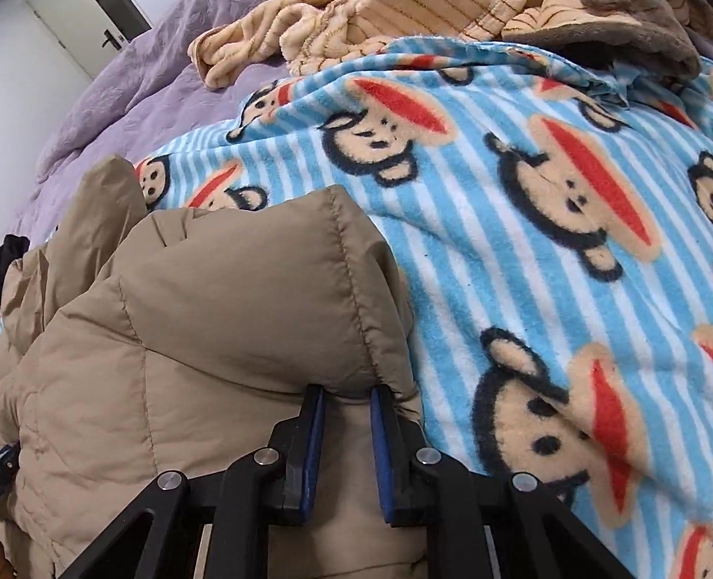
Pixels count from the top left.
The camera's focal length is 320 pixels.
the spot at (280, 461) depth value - 71 mm
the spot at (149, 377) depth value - 103 mm
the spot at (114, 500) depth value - 71 mm
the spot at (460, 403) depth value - 99 mm
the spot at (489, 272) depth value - 111 mm
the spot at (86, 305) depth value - 112 mm
